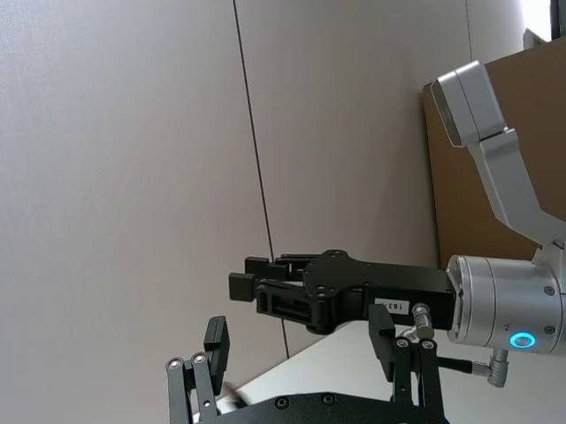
(1) what is distance of the spot at (455, 50) to the camera
Solution: 110.6 centimeters.
(2) The spot at (401, 68): how much farther than the spot at (234, 140)?
Solution: 33.7 centimeters.
(3) In three-dimensional space, how far apart are the spot at (455, 50) and the spot at (401, 68)?
Solution: 35.7 centimeters.
(4) How far is the spot at (39, 42) from where the picture was taken?
Solution: 38.9 centimeters.
